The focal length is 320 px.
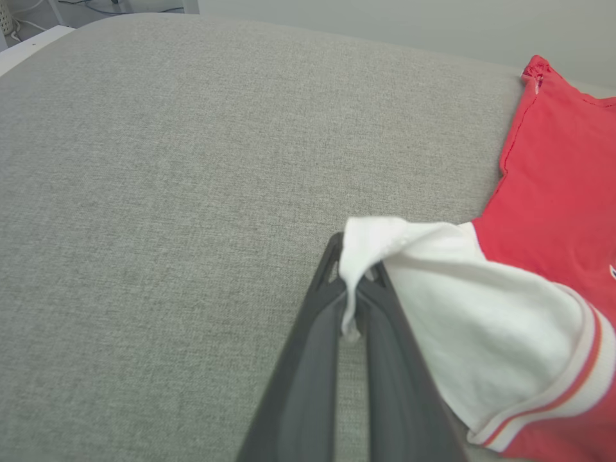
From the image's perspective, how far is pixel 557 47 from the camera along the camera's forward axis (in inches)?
19.50

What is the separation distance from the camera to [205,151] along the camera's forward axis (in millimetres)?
206

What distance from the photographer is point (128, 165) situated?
7.78 inches

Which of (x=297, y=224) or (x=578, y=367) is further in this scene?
(x=297, y=224)

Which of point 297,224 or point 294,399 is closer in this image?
point 294,399

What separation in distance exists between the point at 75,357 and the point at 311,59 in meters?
0.281

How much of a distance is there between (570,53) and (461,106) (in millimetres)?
472

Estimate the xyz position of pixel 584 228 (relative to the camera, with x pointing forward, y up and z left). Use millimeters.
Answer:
(175, 1, -172)

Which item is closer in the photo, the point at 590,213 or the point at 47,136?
the point at 590,213

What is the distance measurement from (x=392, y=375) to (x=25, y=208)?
0.686 feet

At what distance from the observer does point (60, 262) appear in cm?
16.1

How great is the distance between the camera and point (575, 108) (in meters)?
0.266

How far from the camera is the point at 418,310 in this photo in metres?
0.113

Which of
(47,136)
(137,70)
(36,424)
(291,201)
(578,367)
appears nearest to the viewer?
(578,367)

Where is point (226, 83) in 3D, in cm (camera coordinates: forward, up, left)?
(25.4, 12.0, 6.5)

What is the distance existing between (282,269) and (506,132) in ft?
0.709

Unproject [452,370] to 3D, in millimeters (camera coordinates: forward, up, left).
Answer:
(118, -55, -56)

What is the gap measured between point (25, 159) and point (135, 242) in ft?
0.336

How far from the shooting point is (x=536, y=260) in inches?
6.33

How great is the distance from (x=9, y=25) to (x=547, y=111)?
148.2cm

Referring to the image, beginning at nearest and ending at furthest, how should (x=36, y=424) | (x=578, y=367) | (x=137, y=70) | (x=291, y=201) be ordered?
(x=578, y=367)
(x=36, y=424)
(x=291, y=201)
(x=137, y=70)

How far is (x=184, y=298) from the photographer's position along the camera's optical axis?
0.155 metres

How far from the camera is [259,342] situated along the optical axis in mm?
145
